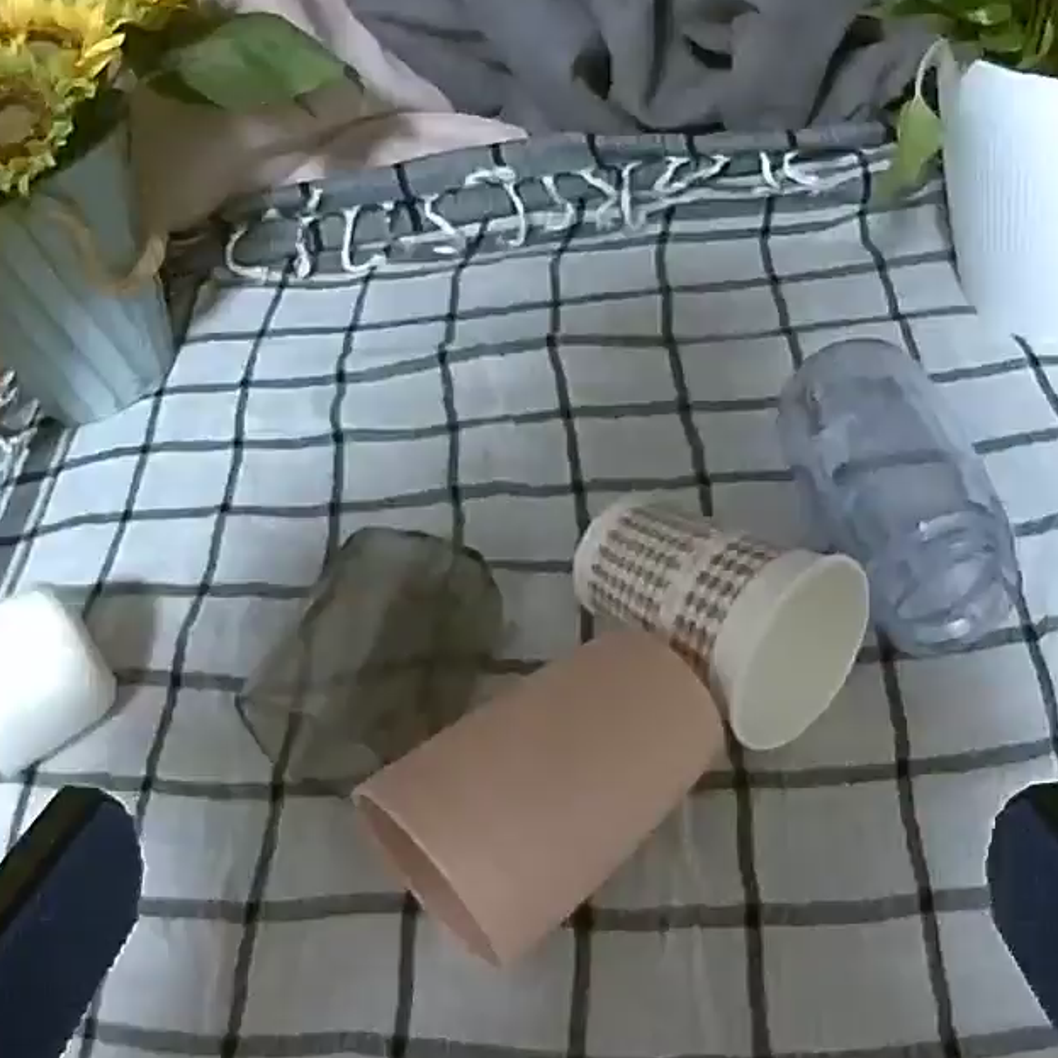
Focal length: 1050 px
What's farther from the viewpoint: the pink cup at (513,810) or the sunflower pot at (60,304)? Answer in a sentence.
Looking at the pink cup at (513,810) and the sunflower pot at (60,304), the one further back is the sunflower pot.
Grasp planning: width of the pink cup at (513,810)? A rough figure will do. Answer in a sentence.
The estimated width of the pink cup at (513,810) is 7 cm.
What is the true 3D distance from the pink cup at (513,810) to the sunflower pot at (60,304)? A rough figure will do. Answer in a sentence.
The segment joining the pink cup at (513,810) and the sunflower pot at (60,304) has a length of 40 cm.
